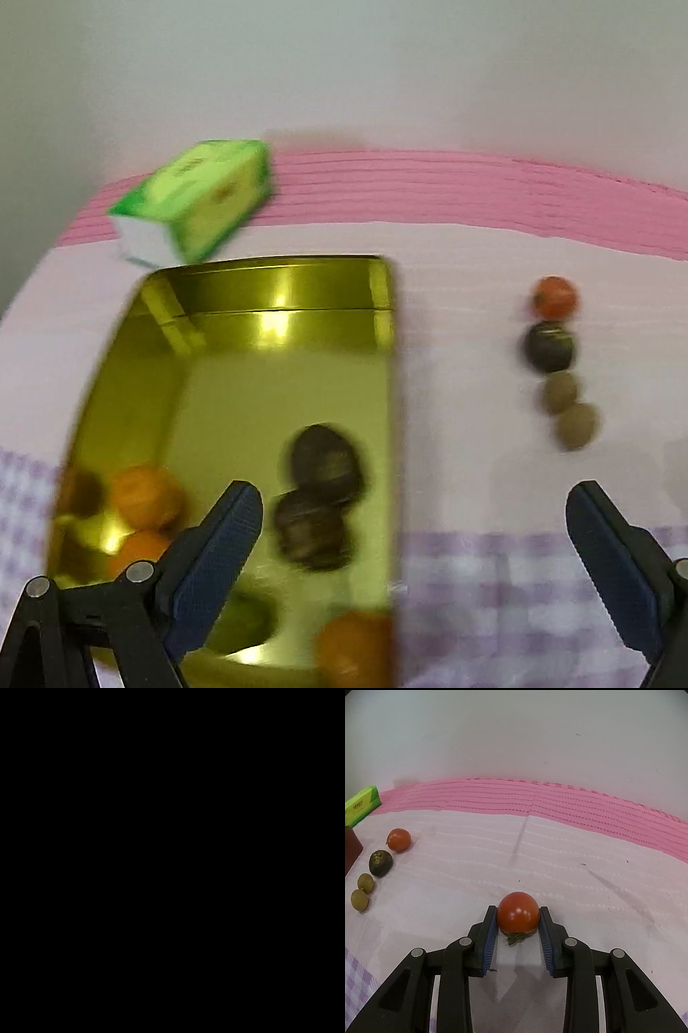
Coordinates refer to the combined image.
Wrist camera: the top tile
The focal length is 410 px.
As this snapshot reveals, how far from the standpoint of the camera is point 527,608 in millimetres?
152

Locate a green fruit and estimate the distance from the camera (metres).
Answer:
(240, 619), 0.154 metres

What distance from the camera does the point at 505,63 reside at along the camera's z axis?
32.8 centimetres

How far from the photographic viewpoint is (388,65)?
1.179 ft

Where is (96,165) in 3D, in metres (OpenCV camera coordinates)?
(-0.382, -0.266, 0.493)

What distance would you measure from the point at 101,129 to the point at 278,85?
27.3cm

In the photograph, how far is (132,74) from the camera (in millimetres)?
382

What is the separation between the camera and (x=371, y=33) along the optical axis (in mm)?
333

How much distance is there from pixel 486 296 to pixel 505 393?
81 mm

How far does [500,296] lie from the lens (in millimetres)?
279

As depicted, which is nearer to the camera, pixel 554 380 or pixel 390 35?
pixel 554 380

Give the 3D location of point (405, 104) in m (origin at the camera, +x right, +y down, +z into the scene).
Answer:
(0.056, -0.263, 0.391)

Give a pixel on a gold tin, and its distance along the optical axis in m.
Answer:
(284, 332), 0.275 m

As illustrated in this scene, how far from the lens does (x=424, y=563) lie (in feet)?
0.580

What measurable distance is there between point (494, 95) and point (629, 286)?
24.8cm

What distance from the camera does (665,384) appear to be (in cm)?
21.5

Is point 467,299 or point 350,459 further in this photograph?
point 467,299

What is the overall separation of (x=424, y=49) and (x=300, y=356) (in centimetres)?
33.4

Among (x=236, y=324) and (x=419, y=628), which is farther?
(x=236, y=324)
